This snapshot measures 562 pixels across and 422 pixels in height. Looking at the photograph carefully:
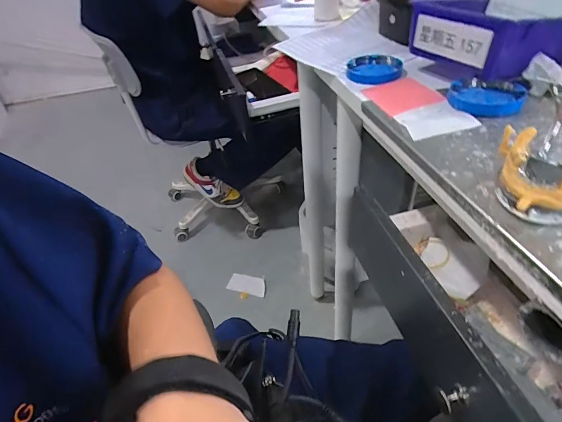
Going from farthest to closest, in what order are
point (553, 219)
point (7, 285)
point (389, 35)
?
point (389, 35)
point (553, 219)
point (7, 285)

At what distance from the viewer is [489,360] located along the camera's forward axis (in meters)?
0.292

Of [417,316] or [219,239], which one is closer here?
[417,316]

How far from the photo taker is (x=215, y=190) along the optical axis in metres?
1.460

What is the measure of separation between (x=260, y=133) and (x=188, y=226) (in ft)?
1.883

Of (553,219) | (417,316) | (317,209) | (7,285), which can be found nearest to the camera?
(7,285)

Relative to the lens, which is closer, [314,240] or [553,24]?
[553,24]

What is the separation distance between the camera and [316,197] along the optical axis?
108.1cm

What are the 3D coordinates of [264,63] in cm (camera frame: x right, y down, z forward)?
(-4.4, -39.4, 96.8)

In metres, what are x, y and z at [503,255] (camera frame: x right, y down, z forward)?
(0.176, 0.036, 0.287)

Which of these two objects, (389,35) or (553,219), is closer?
(553,219)

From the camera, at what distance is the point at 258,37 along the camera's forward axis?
1.154 meters

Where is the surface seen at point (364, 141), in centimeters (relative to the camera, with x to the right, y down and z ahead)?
(14.0, -11.7, 61.0)

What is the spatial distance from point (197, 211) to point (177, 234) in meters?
0.125

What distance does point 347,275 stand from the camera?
33.96 inches

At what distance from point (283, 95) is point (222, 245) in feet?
2.747

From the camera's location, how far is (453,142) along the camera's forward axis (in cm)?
36.8

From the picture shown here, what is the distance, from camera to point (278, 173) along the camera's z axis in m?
1.626

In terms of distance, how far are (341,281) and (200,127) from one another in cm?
66.2

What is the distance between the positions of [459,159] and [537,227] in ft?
0.327

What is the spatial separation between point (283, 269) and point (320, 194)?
43.1 centimetres

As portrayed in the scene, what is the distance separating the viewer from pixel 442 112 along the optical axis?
41.5 cm

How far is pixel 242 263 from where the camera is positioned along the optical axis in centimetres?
145.6
